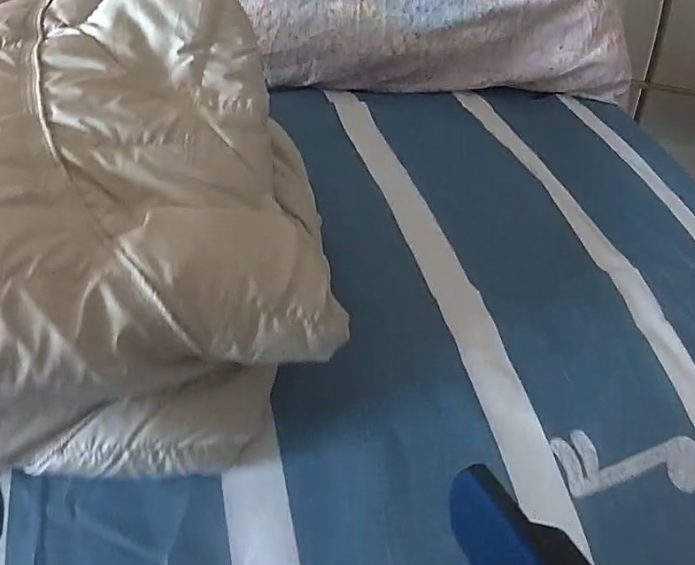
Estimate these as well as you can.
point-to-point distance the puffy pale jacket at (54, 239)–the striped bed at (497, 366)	22.4 cm
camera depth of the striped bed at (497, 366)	28.5 cm
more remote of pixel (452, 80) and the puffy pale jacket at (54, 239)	pixel (452, 80)
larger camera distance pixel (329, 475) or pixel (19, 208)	pixel (329, 475)
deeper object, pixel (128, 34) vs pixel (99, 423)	pixel (128, 34)
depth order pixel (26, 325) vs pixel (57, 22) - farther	pixel (57, 22)
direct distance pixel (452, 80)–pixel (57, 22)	36.6 cm
